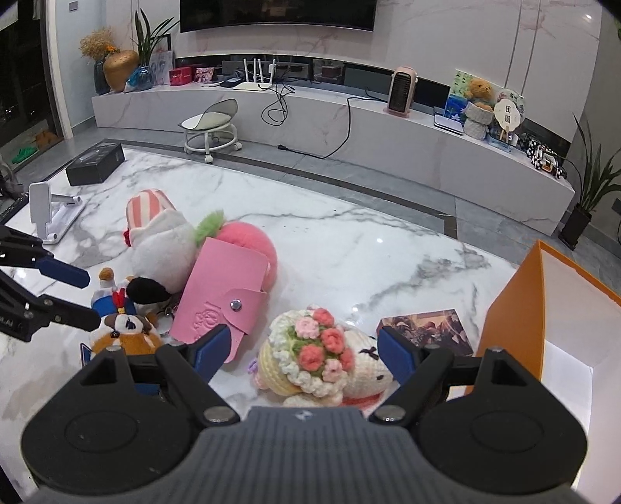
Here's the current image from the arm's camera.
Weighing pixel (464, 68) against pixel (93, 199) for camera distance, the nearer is pixel (93, 199).
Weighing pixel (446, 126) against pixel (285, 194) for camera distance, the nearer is pixel (285, 194).
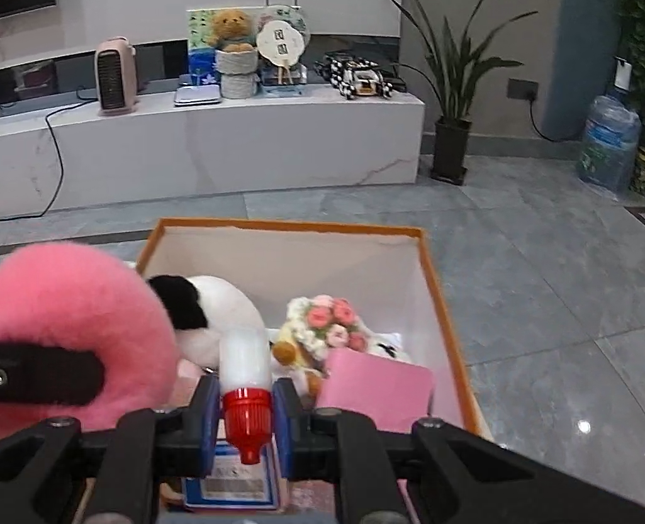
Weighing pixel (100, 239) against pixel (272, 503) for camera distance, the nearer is pixel (272, 503).
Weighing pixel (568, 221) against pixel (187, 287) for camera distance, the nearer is pixel (187, 287).
